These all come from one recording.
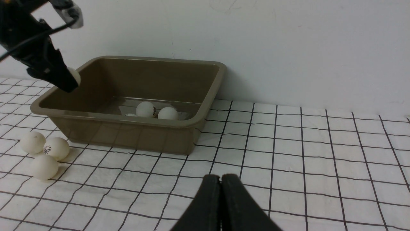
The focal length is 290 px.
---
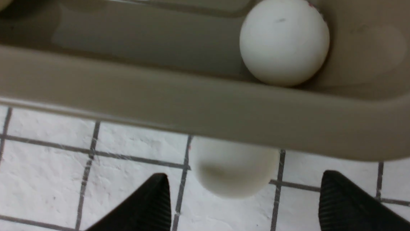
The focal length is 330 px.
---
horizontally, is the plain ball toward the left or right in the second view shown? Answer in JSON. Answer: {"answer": "right"}
